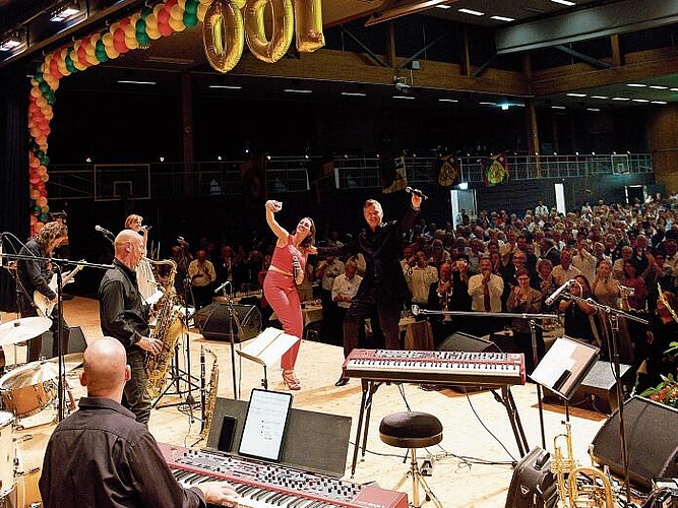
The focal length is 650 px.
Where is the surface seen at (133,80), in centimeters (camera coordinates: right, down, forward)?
(-460, -388, 1441)

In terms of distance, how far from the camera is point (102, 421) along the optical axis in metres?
2.00

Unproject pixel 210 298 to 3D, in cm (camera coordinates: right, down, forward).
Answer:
(-194, 67, 978)

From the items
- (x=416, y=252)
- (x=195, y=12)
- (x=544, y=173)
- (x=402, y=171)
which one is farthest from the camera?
(x=544, y=173)

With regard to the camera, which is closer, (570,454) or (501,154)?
(570,454)

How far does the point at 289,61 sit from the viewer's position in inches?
544

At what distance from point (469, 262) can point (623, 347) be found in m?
4.41

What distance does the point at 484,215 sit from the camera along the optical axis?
53.4ft

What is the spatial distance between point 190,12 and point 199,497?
5080mm

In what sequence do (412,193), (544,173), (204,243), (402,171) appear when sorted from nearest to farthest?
(412,193)
(204,243)
(402,171)
(544,173)

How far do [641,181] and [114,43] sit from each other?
20549 millimetres

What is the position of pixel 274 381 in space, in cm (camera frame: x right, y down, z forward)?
(-56, 111, 564)

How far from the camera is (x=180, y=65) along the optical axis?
12.9 m

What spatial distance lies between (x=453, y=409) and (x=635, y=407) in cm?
150

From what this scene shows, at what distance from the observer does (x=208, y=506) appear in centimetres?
243

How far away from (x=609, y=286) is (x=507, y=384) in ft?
10.9

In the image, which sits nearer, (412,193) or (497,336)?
(412,193)

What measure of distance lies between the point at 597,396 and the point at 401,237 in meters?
1.86

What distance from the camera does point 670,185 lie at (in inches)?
883

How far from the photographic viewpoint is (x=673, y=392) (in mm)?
3705

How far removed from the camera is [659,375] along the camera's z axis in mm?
5026

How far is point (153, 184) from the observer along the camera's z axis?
13.9 metres
